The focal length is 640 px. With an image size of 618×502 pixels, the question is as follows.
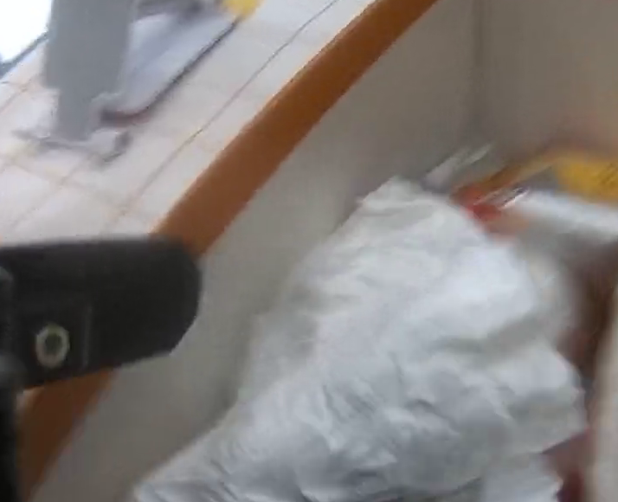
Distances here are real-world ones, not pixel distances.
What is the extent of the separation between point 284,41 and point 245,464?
284 mm

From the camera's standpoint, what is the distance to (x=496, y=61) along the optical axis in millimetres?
212

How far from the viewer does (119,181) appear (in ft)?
1.001

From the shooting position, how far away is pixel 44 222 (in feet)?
0.982

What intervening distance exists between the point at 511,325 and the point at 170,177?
0.209 metres

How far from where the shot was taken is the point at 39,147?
1.082 ft

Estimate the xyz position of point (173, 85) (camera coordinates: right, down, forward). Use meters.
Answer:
(-0.073, -0.092, 0.342)

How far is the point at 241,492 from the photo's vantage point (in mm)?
115

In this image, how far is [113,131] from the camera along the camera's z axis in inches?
12.08

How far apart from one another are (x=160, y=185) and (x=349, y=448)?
210mm

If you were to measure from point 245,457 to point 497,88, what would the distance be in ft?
0.526

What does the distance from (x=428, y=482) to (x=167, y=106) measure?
268mm

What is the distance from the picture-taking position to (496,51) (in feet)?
0.687

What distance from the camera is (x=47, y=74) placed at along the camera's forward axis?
1.012 ft

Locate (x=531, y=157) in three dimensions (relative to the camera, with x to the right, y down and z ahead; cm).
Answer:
(8.1, -3.7, 22.9)

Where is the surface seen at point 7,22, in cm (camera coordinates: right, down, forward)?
(-70.5, -57.5, 136.3)

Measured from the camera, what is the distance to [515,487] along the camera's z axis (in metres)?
0.120
